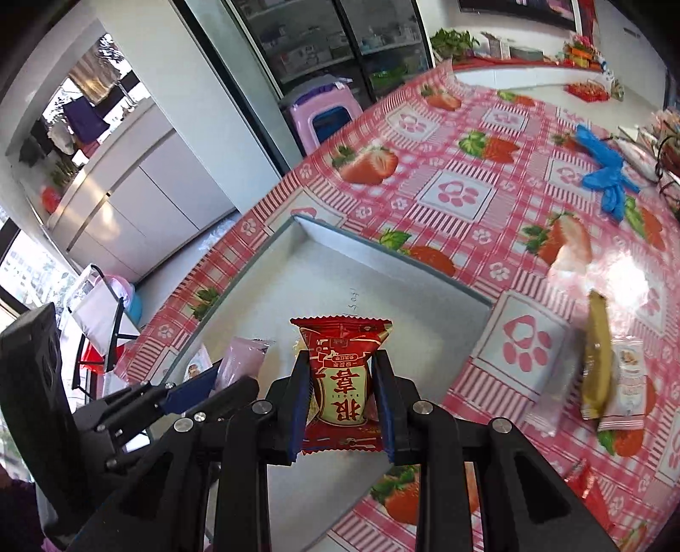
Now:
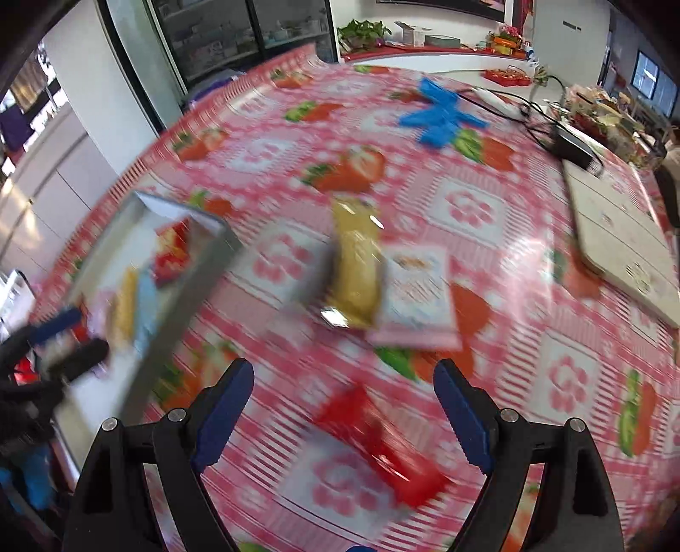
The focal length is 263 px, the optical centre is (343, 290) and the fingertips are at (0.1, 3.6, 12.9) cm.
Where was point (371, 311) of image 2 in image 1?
[605, 404]
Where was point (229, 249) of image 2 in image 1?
[479, 328]
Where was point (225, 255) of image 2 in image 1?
[478, 337]
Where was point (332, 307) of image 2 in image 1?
[582, 402]
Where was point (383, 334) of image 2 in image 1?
[612, 424]
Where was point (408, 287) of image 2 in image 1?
[628, 382]
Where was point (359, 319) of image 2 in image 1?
[596, 411]
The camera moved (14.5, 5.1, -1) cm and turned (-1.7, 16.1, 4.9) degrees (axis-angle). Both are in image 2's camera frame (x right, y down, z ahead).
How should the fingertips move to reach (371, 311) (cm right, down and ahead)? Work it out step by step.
In image 1: (605, 404)
Lens distortion: too large to triangulate
Depth by eye ≈ 16.4 cm
Right of the camera = (x - centre x) * depth / focal length = (371 - 343) * 16.4 / 263 = 1.7 cm
Down from the camera = (y - centre y) * depth / focal length = (311 - 290) * 16.4 / 263 = 1.3 cm
From the fingertips = (right, down, depth) - fingertips = (1.7, 1.3, 16.4) - (0.1, 3.6, 12.9) = (1.6, -2.3, 3.5) cm
Between the fingers? no
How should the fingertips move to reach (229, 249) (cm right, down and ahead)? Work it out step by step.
In image 1: (479, 328)
Lens distortion: too large to triangulate
Depth by eye ≈ 20.1 cm
Right of the camera ≈ -9.4 cm
Down from the camera ≈ -3.4 cm
From the fingertips = (right, down, depth) - fingertips = (-9.4, -3.4, 20.1) - (0.1, 3.6, 12.9) = (-9.5, -7.0, 7.2) cm
Between the fingers? no
